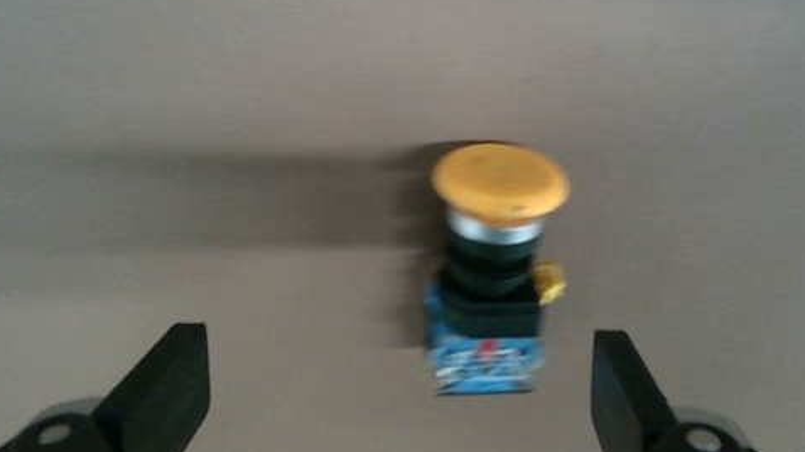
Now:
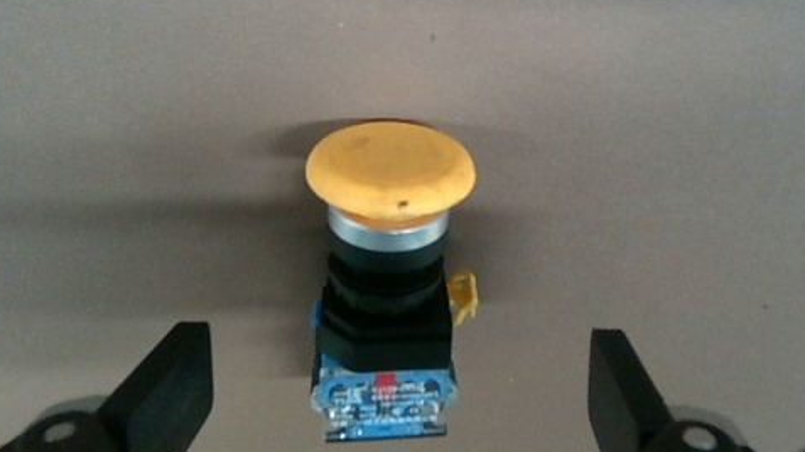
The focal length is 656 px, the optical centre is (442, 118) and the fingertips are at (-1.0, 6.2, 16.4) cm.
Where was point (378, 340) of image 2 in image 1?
[483, 314]
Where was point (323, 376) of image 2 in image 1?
[438, 342]
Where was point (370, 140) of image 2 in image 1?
[484, 159]
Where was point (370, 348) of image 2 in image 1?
[477, 319]
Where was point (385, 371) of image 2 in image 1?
[488, 339]
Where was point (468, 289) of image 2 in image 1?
[551, 276]
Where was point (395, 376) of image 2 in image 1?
[496, 343]
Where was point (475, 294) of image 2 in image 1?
[560, 278]
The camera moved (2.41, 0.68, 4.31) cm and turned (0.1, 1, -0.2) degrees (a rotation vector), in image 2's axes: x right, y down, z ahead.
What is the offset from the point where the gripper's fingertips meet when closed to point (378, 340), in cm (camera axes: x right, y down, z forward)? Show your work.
Same point in image 1: (483, 314)
Lens distortion: small
With the camera's turn undone = (483, 314) rotated by (-0.1, -1, 0.2) degrees = (471, 315)
Disparity in x = 471 - 378 = 93 px
Pixels from centre = 471 - 442 = 29 px
Depth = (focal length * move right - pixels from centre * move ahead) / disparity = (656 * 2.41 - 29 * 4.31) / 93 = (1580.96 - 124.99) / 93 = 1455.97 / 93 = 15.7 cm
Right of the camera = (x - centre x) * depth / focal length = (378 - 442) * 15.7 / 656 = -1.5 cm
Down from the camera = (y - centre y) * depth / focal length = (340 - 118) * 15.7 / 656 = 5.3 cm
From the fingertips = (right, down, depth) - fingertips = (-1.5, 5.3, 15.7) - (-1.0, 6.2, 16.4) = (-0.5, -0.9, -0.7) cm
Would closing now pinch that exact spot? yes
